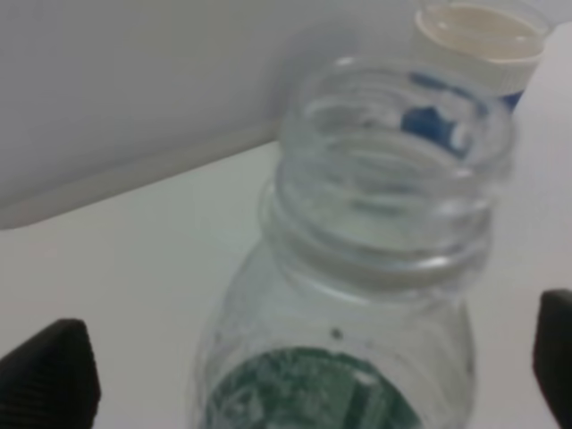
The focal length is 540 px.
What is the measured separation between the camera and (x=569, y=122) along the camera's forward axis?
0.41 metres

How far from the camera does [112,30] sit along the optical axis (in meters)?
0.26

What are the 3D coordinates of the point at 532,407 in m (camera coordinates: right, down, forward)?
(0.095, 0.076, 0.212)

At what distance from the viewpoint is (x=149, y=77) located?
29.2cm

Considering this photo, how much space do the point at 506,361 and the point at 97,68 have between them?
9.15 inches

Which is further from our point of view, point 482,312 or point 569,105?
point 569,105

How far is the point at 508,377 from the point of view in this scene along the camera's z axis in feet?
0.73

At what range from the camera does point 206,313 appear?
0.774 feet

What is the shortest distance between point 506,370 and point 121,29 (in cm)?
23.2

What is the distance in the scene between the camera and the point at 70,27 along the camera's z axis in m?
0.25

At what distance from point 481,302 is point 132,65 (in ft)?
0.68

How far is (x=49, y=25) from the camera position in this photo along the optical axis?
24.8cm

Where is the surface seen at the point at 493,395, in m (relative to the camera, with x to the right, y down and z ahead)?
(0.081, 0.072, 0.214)

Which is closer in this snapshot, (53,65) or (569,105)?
(53,65)

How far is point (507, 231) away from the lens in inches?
11.62

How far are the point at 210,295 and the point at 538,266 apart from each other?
0.16 meters
